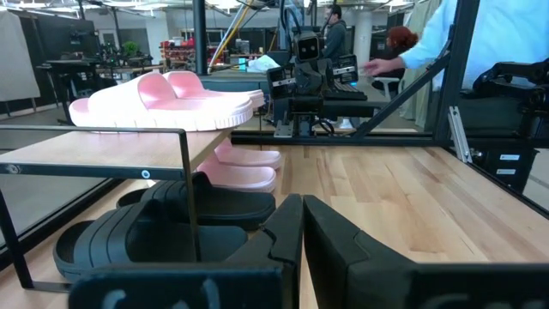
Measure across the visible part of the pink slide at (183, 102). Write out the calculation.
True size ≈ 21.3 cm
Edge pixels: (90, 98), (251, 105)
Size in pixels = √((251 − 90)² + (105 − 98)²) = 161 px
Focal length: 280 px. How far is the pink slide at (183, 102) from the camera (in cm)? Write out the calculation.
Distance from the camera = focal length × true size / size in pixels = 280 × 21.3 / 161 = 37.0 cm
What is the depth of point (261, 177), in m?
0.49
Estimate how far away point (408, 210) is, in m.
0.47
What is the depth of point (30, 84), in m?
3.09
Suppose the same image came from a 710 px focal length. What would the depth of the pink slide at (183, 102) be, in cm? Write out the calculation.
Distance from the camera = focal length × true size / size in pixels = 710 × 21.3 / 161 = 93.9 cm
